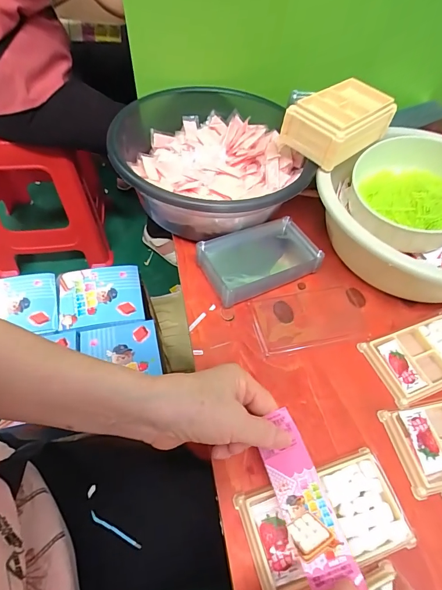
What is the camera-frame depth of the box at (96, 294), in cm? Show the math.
Edge pixels: (58, 302), (141, 291)
True span across the view ~ 17.6 cm
Span in the image = sqrt((141 - 58)**2 + (302 - 291)**2) = 84 px
Focal length ~ 360 px
Distance from the camera = focal length * true span / span in the image = 360 * 17.6 / 84 = 75.4 cm
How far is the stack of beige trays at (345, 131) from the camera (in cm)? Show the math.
Edge pixels: (291, 149), (381, 91)
True span across the view ~ 13.7 cm
Span in the image = sqrt((381 - 291)**2 + (149 - 91)**2) = 107 px
Distance from the camera = focal length * true span / span in the image = 360 * 13.7 / 107 = 46.1 cm
